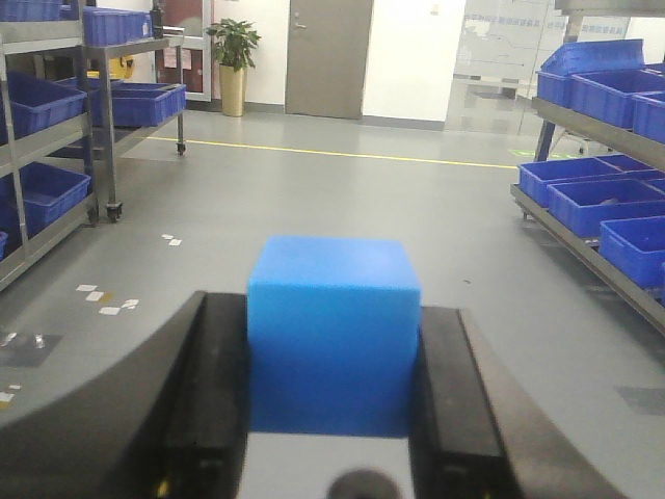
The bright blue block near <333, 333> and point <605, 225> sit about 235 cm from each other.
Measured in 3D, the distance from point <365, 422> to point <596, 49> is 290 cm.
Looking through the camera, point <31, 103> is about 243 cm away.
